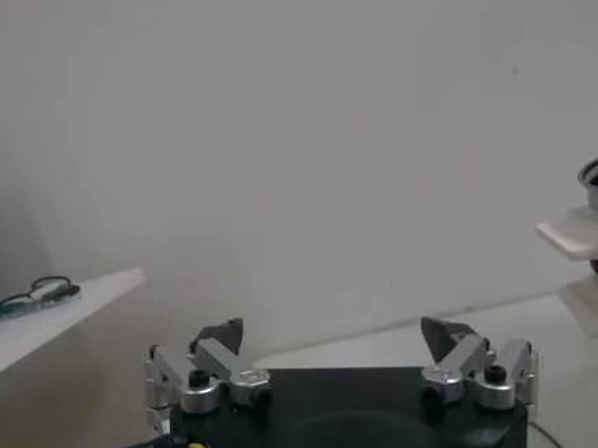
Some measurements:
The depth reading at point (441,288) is 67.4 cm.
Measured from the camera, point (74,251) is 77.6 cm away.
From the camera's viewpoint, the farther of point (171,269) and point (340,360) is point (171,269).
